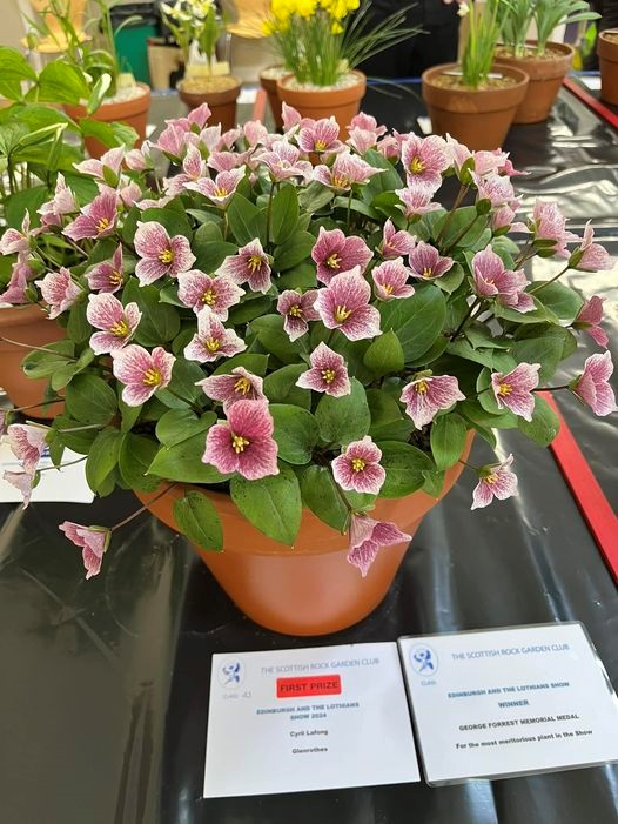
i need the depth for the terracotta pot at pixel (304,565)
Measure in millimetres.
727 millimetres
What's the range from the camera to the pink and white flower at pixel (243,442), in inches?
22.8 inches
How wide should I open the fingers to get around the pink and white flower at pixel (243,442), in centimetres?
4.2 centimetres
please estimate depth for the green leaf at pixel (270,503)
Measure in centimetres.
61.3 centimetres
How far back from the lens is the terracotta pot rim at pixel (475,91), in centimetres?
143.0 centimetres
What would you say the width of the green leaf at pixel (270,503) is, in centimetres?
4.0 centimetres
